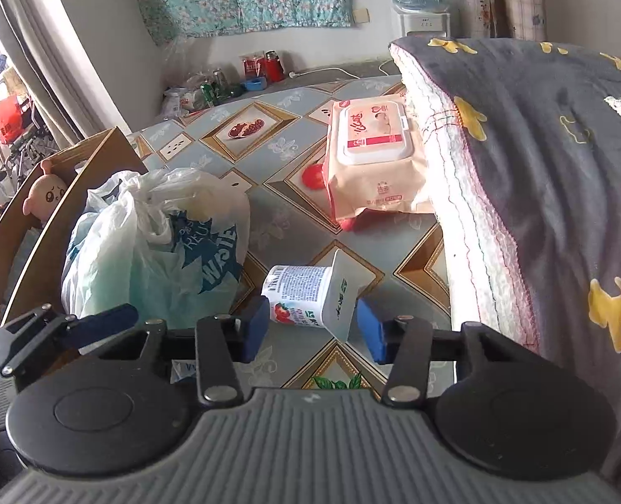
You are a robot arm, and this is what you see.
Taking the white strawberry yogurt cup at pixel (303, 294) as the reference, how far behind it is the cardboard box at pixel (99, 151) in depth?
122 mm
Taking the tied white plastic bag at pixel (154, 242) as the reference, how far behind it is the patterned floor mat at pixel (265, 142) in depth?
209 mm
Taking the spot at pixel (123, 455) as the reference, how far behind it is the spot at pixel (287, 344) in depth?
241 mm
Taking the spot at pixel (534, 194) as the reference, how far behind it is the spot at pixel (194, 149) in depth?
279 mm
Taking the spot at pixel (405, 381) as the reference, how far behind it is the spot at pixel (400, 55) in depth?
360 mm
